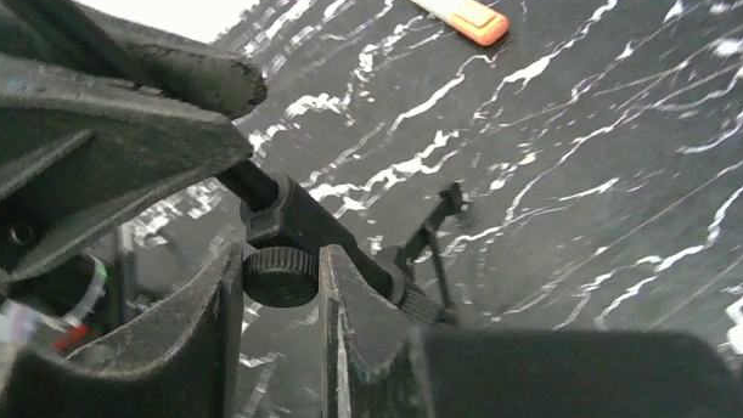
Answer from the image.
(1) Gripper needs to go left or right to reach the orange marker?
Solution: Right.
(2) Where along the depth axis is the orange marker, counting from the camera?
Solution: 35.8 cm.
